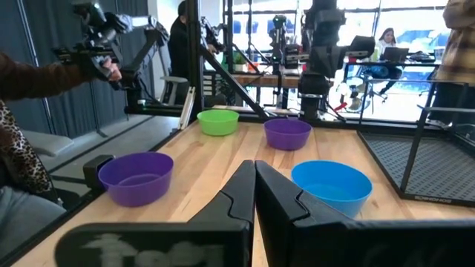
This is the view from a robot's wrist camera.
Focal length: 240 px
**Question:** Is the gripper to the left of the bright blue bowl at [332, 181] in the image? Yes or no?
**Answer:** Yes.

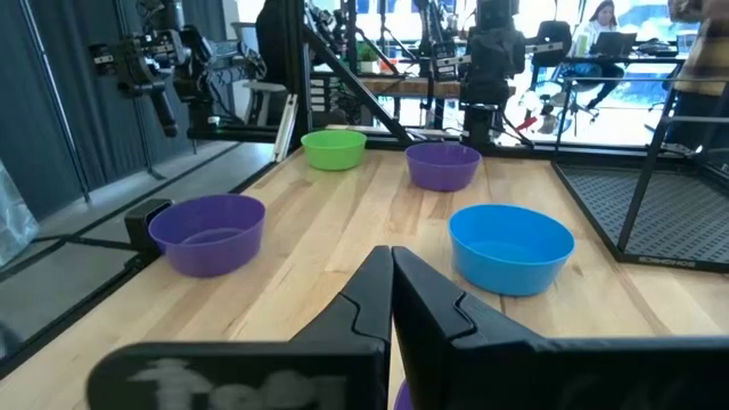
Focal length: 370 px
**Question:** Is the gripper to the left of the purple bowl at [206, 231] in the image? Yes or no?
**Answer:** No.

